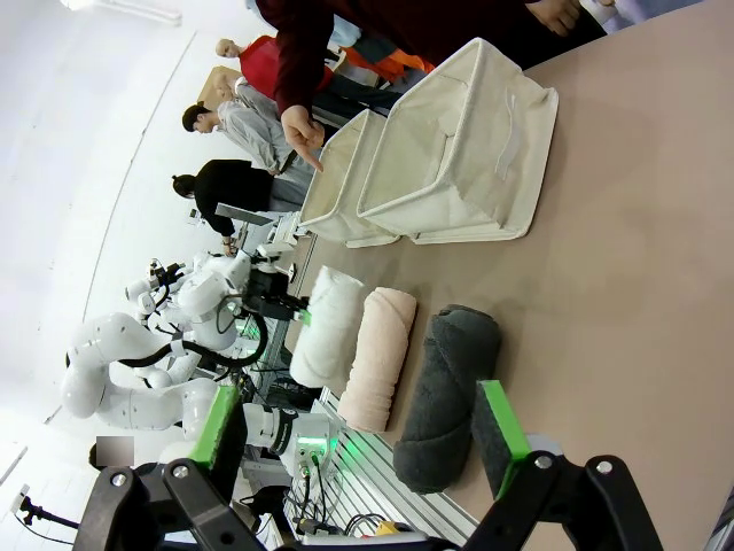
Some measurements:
Question: How long is the cream-pink towel roll at (365,402) in actual size? Use centimetres. Leave out the unit.
Answer: 21.4

Question: Between the cream-pink towel roll at (365,402) and the dark grey towel at (462,341), which is further from where the shot was taken?
Answer: cream-pink towel roll

Question: I'm about to grab the cream-pink towel roll at (365,402). How wide is it? Use centimetres. Leave out the unit.
Answer: 6.9

